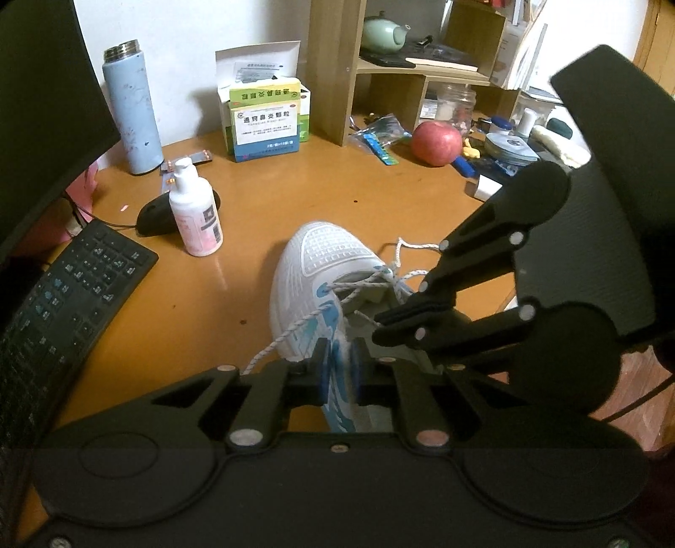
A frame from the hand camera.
1. Give the depth of the white shoe at pixel (x=325, y=257) relative to the camera. Answer in centimeters.
25.9
2. How much further from the camera does the wooden shelf at pixel (x=333, y=63) appear to be than the black mouse at pixel (x=155, y=215), in centimeters?
8.7
3. Which one is less deep in the scene, the blue flask at pixel (x=133, y=110) or the white lotion bottle at pixel (x=195, y=219)?
white lotion bottle
